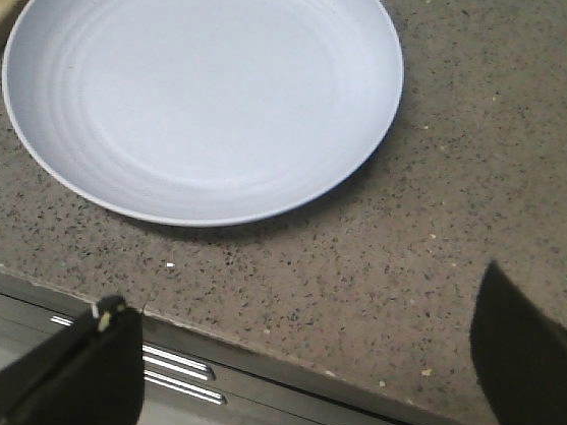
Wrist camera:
The estimated depth of the point at <500, 370> from the camera is 0.103 m.
Measured in 3D, the distance from the point at <246, 97> to the point at <292, 69> is 0.037 m.
In the depth comparison of the point at <120, 203> and the point at <246, 97>, the closer one is the point at <120, 203>.
Of the point at <299, 31> and the point at <427, 414>, the more remote from the camera is the point at <299, 31>.
Going straight from the point at <120, 203> to the point at <419, 136> covers 0.178 m.
From the lens, the point at <419, 136> is about 0.305 m away.
distance from the point at <427, 414> to the point at <500, 370> is roughly 0.150 m
The estimated depth of the point at <292, 69> from the camera is 0.319 m.
